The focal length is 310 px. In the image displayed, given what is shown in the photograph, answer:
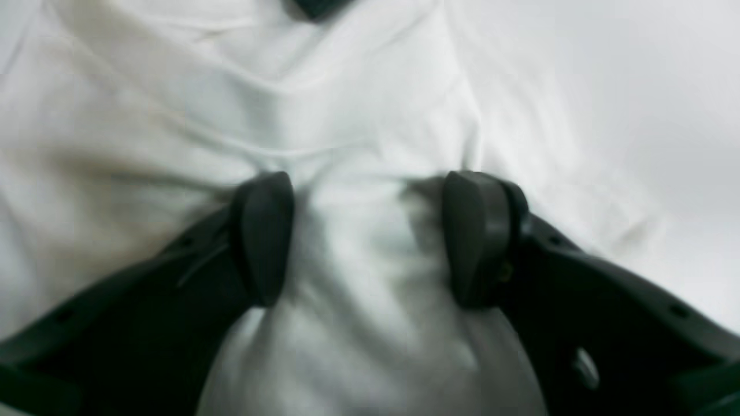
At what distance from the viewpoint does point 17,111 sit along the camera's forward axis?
129 mm

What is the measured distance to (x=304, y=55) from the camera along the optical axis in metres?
0.130

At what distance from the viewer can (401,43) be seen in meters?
0.134

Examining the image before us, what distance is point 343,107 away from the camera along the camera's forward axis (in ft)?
0.412

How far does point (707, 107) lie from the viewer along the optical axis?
4.82 inches

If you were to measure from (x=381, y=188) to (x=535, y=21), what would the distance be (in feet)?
0.348

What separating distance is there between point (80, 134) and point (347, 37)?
11.4 centimetres

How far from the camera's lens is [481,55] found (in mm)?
137

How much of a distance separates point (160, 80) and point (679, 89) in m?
0.214

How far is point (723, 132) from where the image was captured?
4.70 inches

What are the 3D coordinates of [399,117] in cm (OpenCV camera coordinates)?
(0.9, -3.7, 12.4)

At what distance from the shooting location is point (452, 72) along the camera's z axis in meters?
0.129

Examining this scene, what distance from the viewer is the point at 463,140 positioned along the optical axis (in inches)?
4.89

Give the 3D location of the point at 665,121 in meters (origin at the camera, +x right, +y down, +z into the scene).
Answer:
(0.114, -0.036, 0.123)

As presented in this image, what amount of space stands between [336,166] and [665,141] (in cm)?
12.8

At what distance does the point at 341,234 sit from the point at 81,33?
0.153 meters

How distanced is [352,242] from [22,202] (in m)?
0.130

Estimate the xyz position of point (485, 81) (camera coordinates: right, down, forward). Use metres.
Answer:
(0.046, -0.055, 0.133)
